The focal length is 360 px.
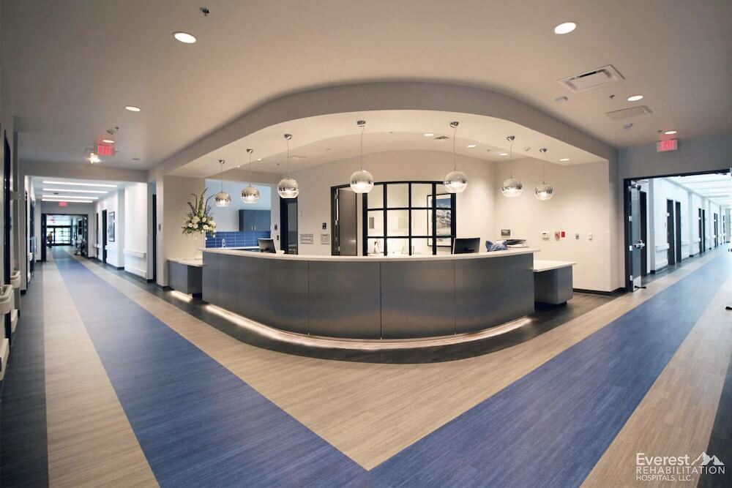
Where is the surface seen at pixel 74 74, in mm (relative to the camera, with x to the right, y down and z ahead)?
(-3268, -1903, 4082)

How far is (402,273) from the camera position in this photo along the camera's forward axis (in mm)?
4457

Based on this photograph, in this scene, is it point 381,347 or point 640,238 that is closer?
point 381,347

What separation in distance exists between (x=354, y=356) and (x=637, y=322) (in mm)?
4454

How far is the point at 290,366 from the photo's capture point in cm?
378

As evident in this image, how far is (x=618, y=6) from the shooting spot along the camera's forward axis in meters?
2.95

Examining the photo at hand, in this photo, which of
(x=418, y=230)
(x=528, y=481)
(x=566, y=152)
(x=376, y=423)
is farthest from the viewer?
(x=418, y=230)

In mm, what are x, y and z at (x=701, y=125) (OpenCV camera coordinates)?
(5711, -2018, 6199)

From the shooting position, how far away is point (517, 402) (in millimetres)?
2973

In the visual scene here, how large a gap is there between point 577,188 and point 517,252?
4.07m

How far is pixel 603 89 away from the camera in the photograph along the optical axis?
4.66 meters

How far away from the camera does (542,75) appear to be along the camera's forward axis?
13.9ft

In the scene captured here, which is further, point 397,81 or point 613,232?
point 613,232

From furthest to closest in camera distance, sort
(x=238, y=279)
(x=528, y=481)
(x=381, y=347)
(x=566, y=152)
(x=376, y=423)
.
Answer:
1. (x=566, y=152)
2. (x=238, y=279)
3. (x=381, y=347)
4. (x=376, y=423)
5. (x=528, y=481)

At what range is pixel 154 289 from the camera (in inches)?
354

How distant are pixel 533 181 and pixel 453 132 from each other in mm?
4504

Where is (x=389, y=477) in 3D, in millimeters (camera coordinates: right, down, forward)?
(132, 1334, 2082)

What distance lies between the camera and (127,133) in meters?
6.50

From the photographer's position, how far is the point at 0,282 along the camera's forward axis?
3391 millimetres

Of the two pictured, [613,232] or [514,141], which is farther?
[613,232]

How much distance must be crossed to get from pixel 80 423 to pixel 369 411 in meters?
2.12

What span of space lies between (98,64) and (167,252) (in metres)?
5.77

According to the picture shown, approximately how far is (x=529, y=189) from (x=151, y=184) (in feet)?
33.0
